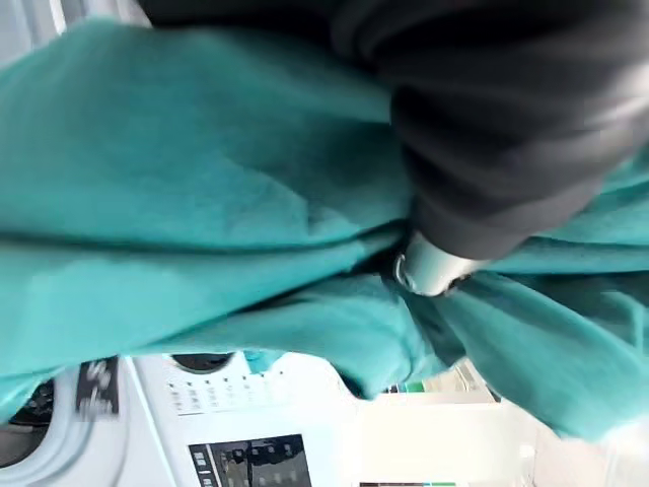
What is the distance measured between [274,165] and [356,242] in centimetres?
3.8

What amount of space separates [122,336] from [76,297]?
0.80 inches

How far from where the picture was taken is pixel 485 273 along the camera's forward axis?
11.1cm

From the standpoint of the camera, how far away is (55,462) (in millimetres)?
284

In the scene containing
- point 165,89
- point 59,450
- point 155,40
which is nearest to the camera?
point 155,40

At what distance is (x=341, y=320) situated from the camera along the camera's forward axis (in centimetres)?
9.9

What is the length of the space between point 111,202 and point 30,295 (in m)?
0.039

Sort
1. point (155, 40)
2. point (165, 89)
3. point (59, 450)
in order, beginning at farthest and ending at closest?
point (59, 450) > point (165, 89) > point (155, 40)

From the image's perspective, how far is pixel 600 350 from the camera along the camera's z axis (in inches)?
3.43

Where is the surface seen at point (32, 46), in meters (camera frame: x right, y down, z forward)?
(-0.178, -0.129, 0.184)

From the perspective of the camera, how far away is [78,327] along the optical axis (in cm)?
10.7

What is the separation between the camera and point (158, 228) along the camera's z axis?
0.100 meters

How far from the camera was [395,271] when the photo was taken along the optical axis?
9.8cm

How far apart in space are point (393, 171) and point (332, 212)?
2.2cm

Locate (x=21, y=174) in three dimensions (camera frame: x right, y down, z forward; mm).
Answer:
(-98, -28, 99)

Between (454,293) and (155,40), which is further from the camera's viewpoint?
(454,293)

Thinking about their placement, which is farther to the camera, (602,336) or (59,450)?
(59,450)

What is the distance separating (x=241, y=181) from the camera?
0.103m

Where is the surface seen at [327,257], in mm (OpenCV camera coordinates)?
(-2, -2, 98)

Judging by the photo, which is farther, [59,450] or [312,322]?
[59,450]

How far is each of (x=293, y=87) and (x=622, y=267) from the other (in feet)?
0.368

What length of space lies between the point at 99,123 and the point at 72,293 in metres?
0.054

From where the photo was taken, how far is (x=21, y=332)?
0.104m
